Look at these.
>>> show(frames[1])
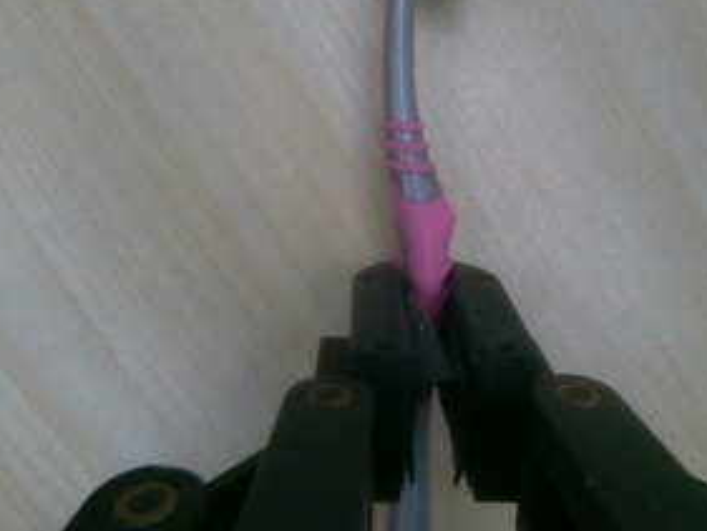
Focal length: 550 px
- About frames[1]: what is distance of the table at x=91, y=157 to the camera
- 0.122 metres
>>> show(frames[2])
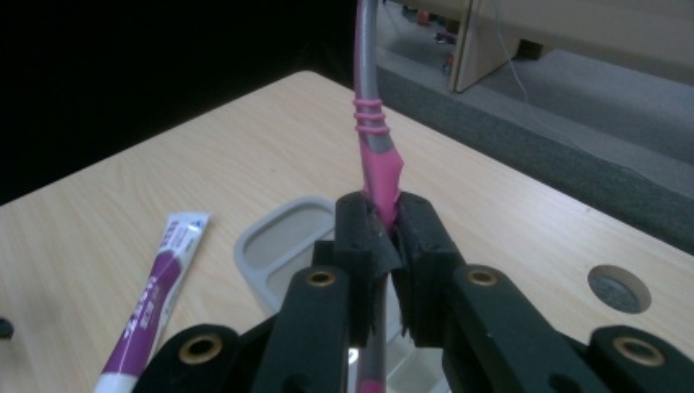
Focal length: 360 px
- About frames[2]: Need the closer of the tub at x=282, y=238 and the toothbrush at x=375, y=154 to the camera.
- the toothbrush
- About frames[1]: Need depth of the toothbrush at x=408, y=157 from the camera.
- 0.091 metres
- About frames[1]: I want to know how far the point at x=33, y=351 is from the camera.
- 0.128 metres
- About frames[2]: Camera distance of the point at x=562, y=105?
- 1.725 metres
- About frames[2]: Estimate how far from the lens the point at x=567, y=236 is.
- 0.367 metres
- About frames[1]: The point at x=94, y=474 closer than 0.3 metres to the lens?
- yes
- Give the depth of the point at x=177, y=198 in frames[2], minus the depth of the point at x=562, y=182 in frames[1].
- 0.299 metres
